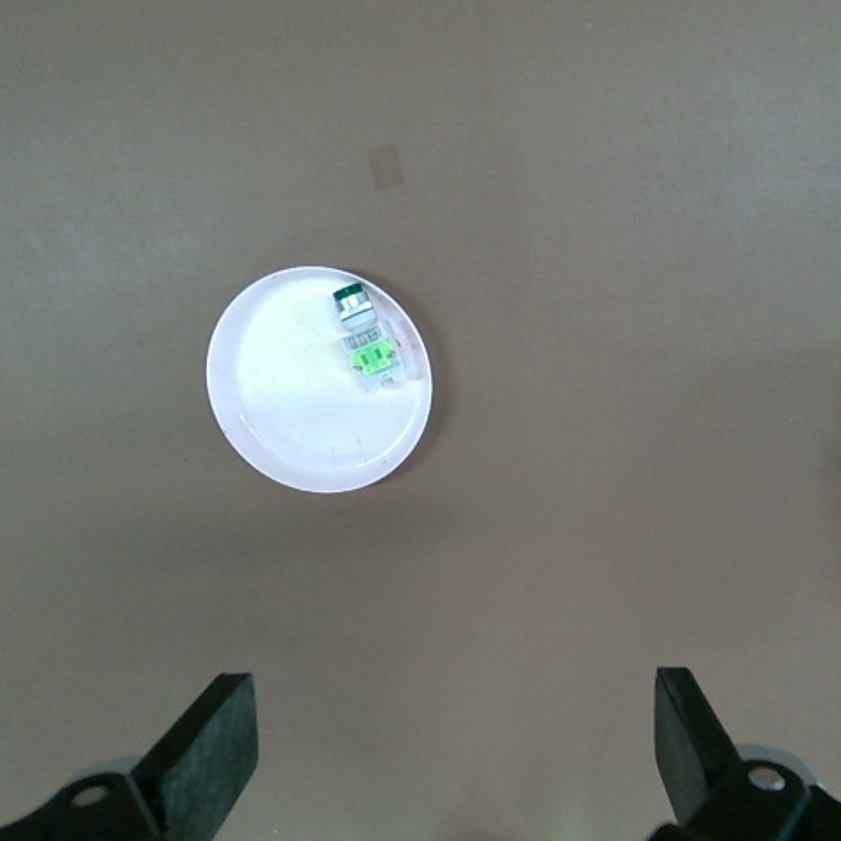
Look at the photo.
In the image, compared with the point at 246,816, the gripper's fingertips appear higher.
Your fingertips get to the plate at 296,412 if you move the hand 0.164 m to the left, 0.039 m up and 0.412 m forward.
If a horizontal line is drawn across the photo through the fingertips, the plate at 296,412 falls above it.
